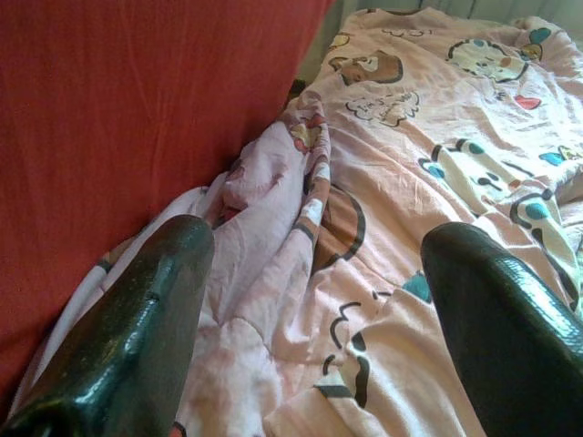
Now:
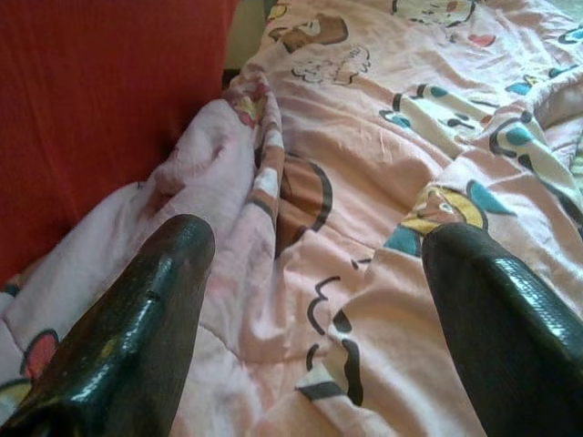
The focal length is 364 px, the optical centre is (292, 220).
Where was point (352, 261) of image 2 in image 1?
[373, 292]
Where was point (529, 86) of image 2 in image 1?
[562, 157]
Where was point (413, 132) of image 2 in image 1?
[445, 184]
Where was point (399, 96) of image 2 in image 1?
[439, 147]
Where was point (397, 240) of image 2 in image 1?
[414, 285]
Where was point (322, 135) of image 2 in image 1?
[364, 173]
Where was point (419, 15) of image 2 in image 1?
[472, 65]
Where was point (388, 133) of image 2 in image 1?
[422, 183]
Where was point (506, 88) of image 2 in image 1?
[539, 156]
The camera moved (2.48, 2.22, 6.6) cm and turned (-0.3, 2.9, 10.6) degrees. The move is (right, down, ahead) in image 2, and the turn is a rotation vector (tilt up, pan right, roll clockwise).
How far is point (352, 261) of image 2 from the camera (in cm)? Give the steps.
In image 1: (373, 292)
Lens distortion: small
With the camera's turn undone = (373, 292) rotated by (0.3, -2.9, -10.6) degrees = (365, 275)
Disparity in y = 275 - 261 = 14 px
Pixels from centre = 275 - 220 = 55 px
Depth = (focal length * move down - pixels from centre * move ahead) / disparity = (364 * 2.22 - 55 * 6.6) / 14 = (808.08 - 363) / 14 = 445.08 / 14 = 31.8 cm
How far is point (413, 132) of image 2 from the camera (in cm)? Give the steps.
In image 1: (445, 184)
Lens distortion: small
With the camera's turn undone = (445, 184) rotated by (0.3, -2.9, -10.6) degrees = (415, 157)
Disparity in y = 157 - 132 = 25 px
Pixels from centre = 157 - 220 = -63 px
Depth = (focal length * move down - pixels from centre * move ahead) / disparity = (364 * 2.22 - (-63) * 6.6) / 25 = (808.08 - (-415.8)) / 25 = 1223.88 / 25 = 49.0 cm
